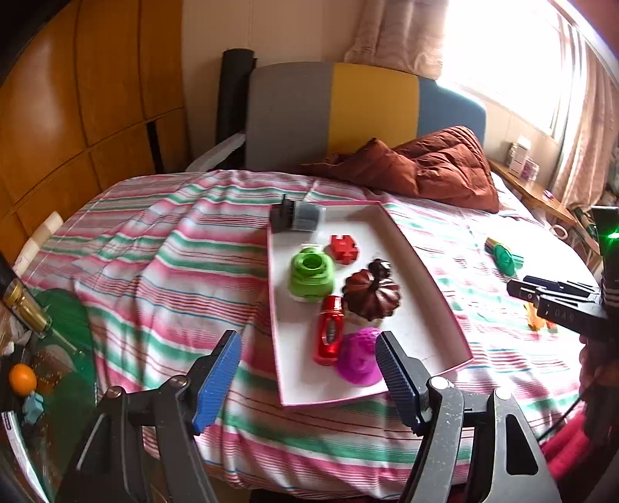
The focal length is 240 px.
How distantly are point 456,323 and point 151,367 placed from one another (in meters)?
0.326

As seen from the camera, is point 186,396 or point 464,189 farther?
point 464,189

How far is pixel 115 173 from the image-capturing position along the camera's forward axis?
0.710 meters

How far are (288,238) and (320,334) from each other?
0.177m

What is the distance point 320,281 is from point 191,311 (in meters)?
0.156

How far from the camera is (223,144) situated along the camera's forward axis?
82.9 centimetres

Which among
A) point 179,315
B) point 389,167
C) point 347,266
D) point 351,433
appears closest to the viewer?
point 351,433

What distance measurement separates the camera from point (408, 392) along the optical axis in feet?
0.235

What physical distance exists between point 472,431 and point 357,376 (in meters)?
0.144

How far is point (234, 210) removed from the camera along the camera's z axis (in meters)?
0.415

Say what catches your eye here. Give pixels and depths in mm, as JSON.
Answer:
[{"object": "brown pumpkin", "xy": [371, 294], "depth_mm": 233}, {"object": "tray", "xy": [422, 271], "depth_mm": 281}]

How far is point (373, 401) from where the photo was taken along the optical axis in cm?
19.0

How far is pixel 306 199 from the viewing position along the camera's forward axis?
17.16 inches

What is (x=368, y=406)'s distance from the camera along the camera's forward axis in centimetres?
18.6

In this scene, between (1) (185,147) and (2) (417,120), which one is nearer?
(2) (417,120)

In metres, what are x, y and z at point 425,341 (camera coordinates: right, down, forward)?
(0.131, 0.079, 0.231)

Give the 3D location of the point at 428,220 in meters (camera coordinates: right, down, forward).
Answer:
(0.240, -0.098, 0.422)

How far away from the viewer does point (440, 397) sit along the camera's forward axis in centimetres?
6.2
